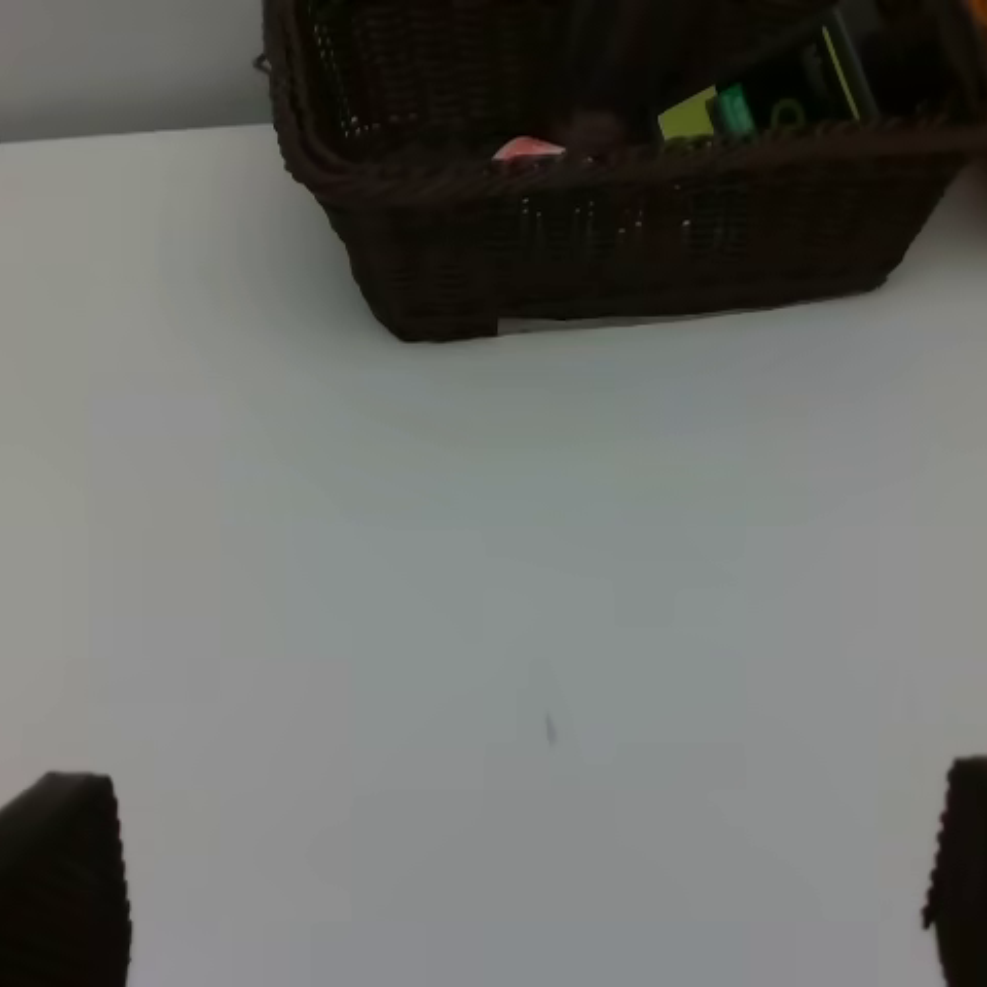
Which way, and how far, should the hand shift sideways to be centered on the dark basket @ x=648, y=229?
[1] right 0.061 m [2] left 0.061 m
[1] right 0.061 m

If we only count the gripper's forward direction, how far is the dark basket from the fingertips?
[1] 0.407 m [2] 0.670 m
[1] 0.407 m

